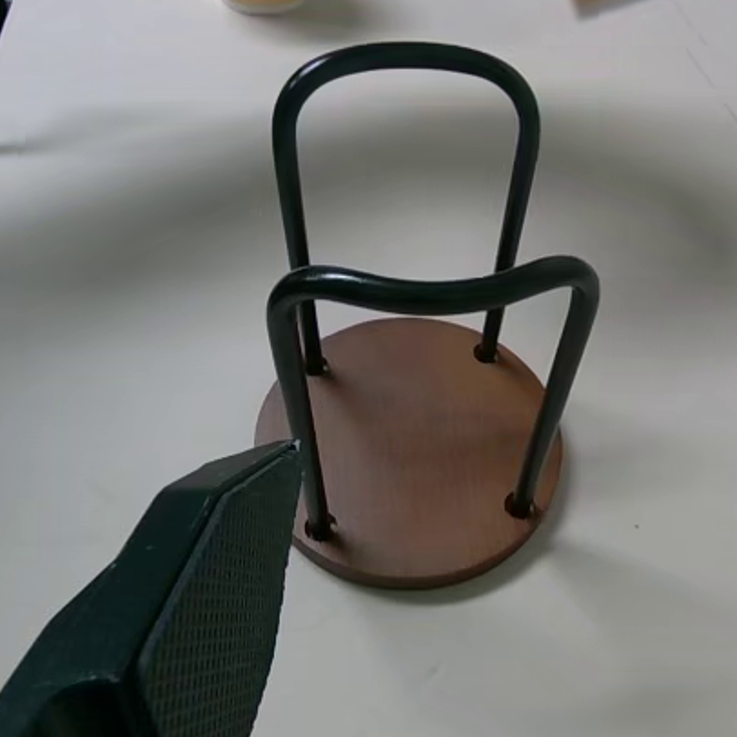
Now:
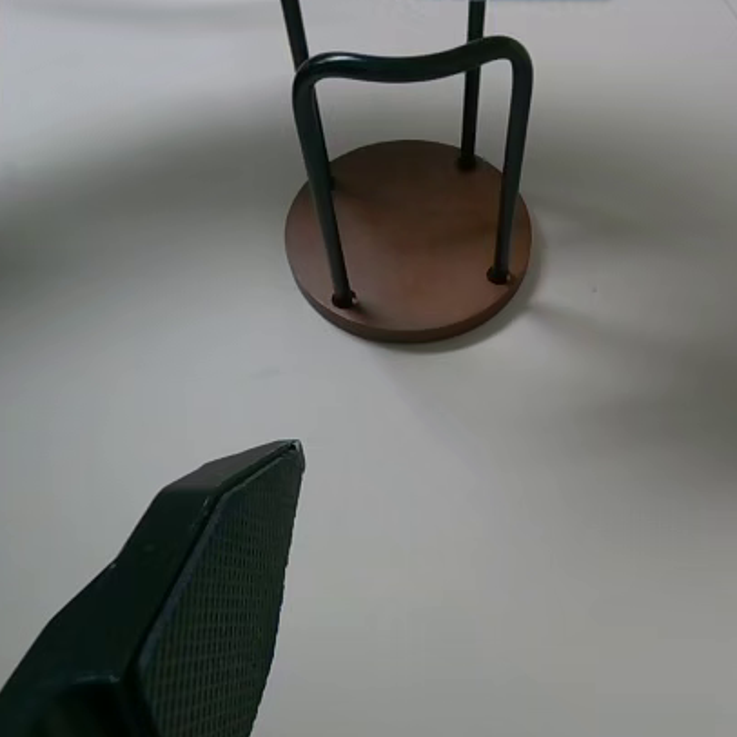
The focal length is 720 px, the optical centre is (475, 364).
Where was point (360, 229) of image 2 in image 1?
[347, 432]
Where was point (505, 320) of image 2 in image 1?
[523, 563]
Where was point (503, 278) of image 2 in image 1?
[525, 510]
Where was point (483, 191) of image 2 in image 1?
[508, 391]
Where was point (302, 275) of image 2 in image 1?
hidden
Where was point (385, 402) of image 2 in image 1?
[364, 674]
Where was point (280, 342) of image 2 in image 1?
hidden
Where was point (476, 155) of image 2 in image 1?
[500, 343]
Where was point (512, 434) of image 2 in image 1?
[529, 732]
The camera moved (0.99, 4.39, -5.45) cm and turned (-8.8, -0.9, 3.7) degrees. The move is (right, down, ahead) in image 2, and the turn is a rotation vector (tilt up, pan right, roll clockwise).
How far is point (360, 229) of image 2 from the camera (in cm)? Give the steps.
Same point in image 1: (347, 432)
Lens distortion: small
Corrected for the turn = (347, 432) rotated by (8.8, 0.9, -3.7) degrees = (360, 329)
Shift in y = 329 - 229 = 100 px
Pixels from centre = 329 - 364 = -35 px
Depth = (focal length * move down - pixels from centre * move ahead) / shift = (720 * 4.39 - (-35) * (-5.45)) / 100 = (3160.8 - 190.75) / 100 = 2970.05 / 100 = 29.7 cm
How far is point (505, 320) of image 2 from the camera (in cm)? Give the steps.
Same point in image 1: (523, 563)
Lens distortion: small
Corrected for the turn = (523, 563) rotated by (8.8, 0.9, -3.7) degrees = (542, 444)
Shift in y = 444 - 320 = 124 px
Pixels from centre = 444 - 364 = 80 px
Depth = (focal length * move down - pixels from centre * move ahead) / shift = (720 * 4.39 - 80 * (-5.45)) / 124 = (3160.8 - (-436)) / 124 = 3596.8 / 124 = 29.0 cm
